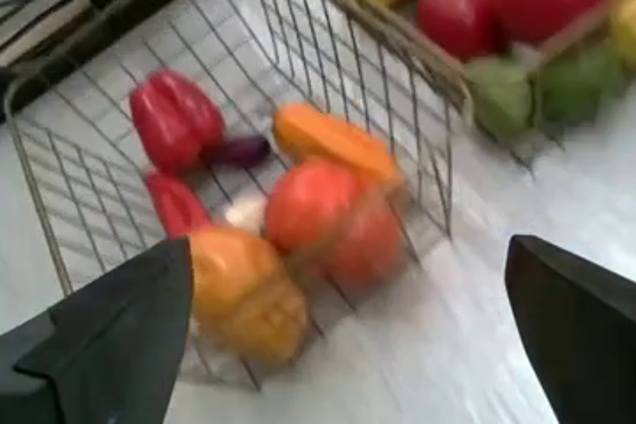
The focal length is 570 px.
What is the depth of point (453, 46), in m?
0.401
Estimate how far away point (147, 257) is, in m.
0.095
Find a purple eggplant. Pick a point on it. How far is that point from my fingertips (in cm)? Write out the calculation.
Where the fingertips would meet: at (349, 264), depth ≈ 10.9 cm
Purple eggplant: at (241, 152), depth ≈ 45.4 cm
Forward = object depth - fingertip depth = 45.4 - 10.9 = 34.5 cm
Right of the fingertips ≈ -5.2 cm
Down from the fingertips ≈ -3.0 cm
Total distance = √(forward² + right² + down²) = √(34.5² + (-5.2)² + (-3.0)²) = 35.0 cm
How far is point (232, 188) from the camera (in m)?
0.465
